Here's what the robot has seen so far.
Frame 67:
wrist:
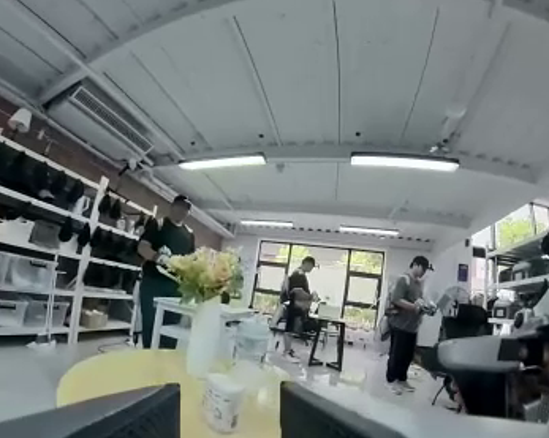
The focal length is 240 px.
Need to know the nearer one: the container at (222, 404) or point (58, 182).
Closer: the container at (222, 404)

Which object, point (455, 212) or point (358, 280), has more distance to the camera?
My answer is point (358, 280).

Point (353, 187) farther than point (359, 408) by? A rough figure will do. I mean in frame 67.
Something like 8 feet.

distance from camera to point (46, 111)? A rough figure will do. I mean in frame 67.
Close to 7 feet.

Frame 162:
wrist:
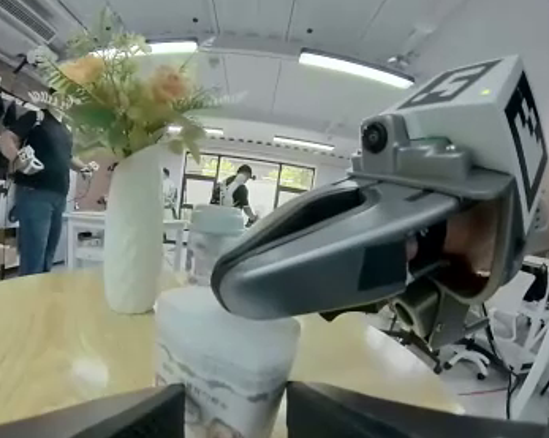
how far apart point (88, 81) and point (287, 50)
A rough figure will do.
roughly 10 feet

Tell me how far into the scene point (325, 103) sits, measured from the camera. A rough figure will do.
Somewhere near 13 feet.

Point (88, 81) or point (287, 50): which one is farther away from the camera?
Point (287, 50), by depth.

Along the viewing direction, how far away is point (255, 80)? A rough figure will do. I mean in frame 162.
11 feet from the camera.

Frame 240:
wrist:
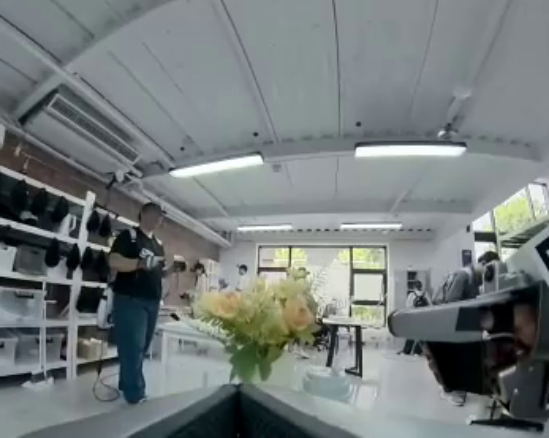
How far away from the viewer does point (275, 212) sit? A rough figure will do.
I'd estimate 16 feet.

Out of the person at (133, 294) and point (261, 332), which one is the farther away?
The person at (133, 294) lies farther out.

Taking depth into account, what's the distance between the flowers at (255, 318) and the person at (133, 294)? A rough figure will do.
My estimate is 6 feet.

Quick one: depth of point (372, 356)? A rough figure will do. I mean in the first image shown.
Its depth is about 15 feet.

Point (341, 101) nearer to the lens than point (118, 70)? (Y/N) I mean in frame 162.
N

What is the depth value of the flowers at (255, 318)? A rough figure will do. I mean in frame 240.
1 foot or so.

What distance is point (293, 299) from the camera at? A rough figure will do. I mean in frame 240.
Somewhere near 1 foot.

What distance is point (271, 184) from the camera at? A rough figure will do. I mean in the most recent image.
Estimated at 14 feet.

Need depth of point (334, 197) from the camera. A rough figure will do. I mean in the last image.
I'd estimate 15 feet.

